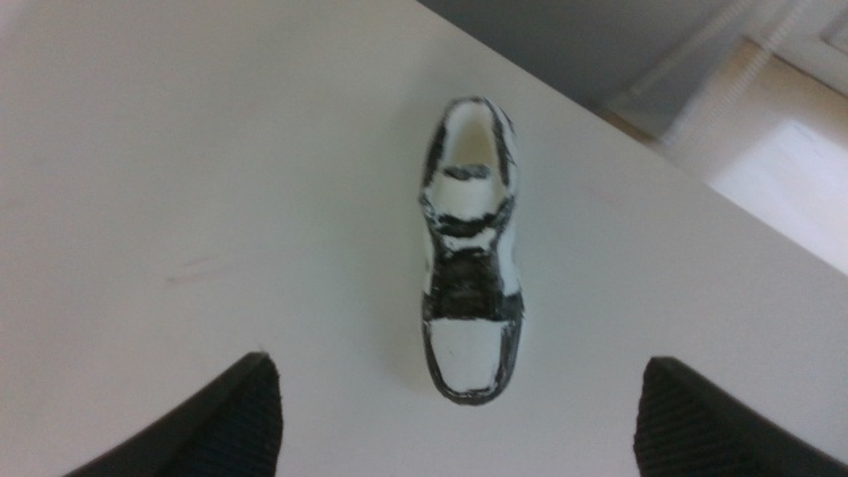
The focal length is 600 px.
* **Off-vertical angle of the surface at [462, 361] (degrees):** 73
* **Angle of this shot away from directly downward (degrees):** 14
